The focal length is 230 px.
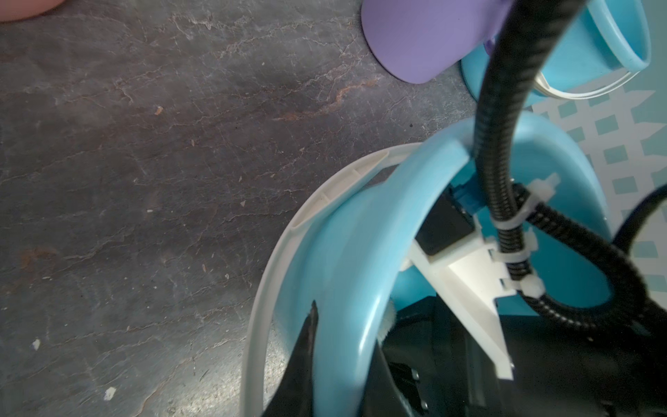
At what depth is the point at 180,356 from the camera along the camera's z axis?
0.651ft

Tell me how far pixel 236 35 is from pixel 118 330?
0.29 metres

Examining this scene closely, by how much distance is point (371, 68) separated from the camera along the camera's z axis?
0.35m

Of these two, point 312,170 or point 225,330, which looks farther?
point 312,170

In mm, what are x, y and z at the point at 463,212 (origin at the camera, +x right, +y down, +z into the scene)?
(46, 3, 83)

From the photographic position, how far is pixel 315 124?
0.29m

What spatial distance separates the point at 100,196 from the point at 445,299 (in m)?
0.26

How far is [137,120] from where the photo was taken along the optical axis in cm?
21.4

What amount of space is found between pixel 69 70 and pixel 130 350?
22.7 cm

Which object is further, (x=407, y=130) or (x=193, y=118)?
(x=407, y=130)

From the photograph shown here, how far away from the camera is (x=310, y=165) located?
28.0 centimetres

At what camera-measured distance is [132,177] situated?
0.674 ft

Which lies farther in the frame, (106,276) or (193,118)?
(193,118)

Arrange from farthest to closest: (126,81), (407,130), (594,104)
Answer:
(594,104) → (407,130) → (126,81)

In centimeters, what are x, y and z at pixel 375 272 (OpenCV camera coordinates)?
(1.0, 1.7, 6.1)

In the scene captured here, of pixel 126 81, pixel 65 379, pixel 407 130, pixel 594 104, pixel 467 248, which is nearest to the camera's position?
pixel 467 248

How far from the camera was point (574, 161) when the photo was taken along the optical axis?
103 mm

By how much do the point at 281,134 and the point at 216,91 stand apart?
0.08m

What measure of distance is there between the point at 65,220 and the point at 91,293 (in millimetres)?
58

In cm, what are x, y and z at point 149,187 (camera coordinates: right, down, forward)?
(-16.8, -1.4, 20.9)

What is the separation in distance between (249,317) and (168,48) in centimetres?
26.4

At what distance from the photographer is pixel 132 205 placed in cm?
20.2

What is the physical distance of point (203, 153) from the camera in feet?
0.76
